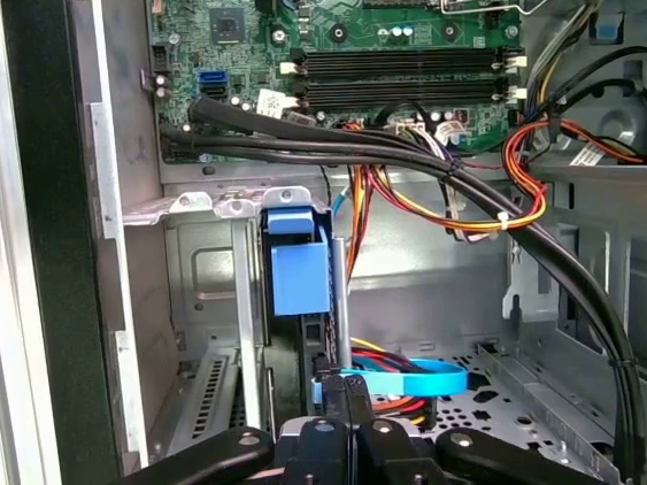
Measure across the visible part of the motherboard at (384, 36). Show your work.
True size ≈ 23.6 cm
Edge pixels: (150, 15), (513, 48)
Size in the image = √((513 − 150)² + (48 − 15)²) = 364 px
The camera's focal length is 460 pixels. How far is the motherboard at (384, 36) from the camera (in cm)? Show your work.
Distance from the camera = focal length × true size ÷ size in the image = 460 × 23.6 ÷ 364 = 29.8 cm
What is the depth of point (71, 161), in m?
0.141
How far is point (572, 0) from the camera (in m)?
0.291
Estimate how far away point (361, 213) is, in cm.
25.4
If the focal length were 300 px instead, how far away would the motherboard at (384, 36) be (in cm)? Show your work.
Distance from the camera = focal length × true size ÷ size in the image = 300 × 23.6 ÷ 364 = 19.5 cm
